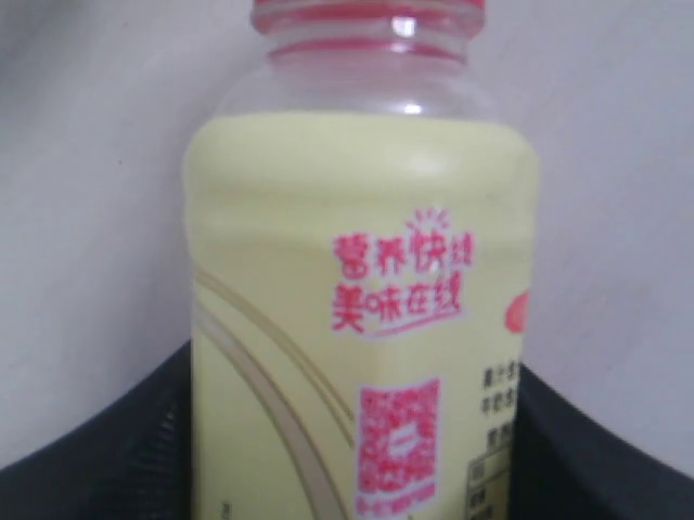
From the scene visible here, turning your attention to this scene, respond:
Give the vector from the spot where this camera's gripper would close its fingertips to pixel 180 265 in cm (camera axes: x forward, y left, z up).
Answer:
(1.9, 4.4, 2.4)

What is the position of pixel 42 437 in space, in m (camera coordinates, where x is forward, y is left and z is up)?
(0.152, 0.085, -0.057)

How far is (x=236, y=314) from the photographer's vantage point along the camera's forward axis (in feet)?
0.257

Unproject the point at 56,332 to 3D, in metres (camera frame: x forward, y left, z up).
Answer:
(0.145, 0.078, -0.026)

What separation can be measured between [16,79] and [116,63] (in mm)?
26

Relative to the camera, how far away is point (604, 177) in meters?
0.127

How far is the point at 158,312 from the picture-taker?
0.466ft

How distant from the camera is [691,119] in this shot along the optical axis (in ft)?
0.403

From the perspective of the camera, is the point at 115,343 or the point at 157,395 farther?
the point at 115,343

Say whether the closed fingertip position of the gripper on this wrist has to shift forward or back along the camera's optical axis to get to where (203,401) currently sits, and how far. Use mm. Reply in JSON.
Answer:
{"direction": "back", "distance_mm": 33}

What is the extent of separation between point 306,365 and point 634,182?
0.095 m

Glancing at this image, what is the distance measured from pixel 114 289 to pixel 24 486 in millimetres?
84

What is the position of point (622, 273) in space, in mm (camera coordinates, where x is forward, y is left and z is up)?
(131, -68, -9)

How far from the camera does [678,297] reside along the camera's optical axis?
0.131 meters

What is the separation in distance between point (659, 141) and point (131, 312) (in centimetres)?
13.7

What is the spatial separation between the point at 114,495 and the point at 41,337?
0.097 metres

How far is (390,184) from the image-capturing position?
2.73 inches

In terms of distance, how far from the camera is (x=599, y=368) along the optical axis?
136 millimetres

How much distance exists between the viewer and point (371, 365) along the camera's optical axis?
0.072m

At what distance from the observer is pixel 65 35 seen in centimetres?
13.0

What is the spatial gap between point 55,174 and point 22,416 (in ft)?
0.230

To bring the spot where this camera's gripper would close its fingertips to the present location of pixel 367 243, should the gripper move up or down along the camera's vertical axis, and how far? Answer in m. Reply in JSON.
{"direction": "up", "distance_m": 0.031}

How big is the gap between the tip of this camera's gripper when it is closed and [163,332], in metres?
0.056

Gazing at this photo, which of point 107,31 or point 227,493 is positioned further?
point 107,31

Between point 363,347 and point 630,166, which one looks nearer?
point 363,347
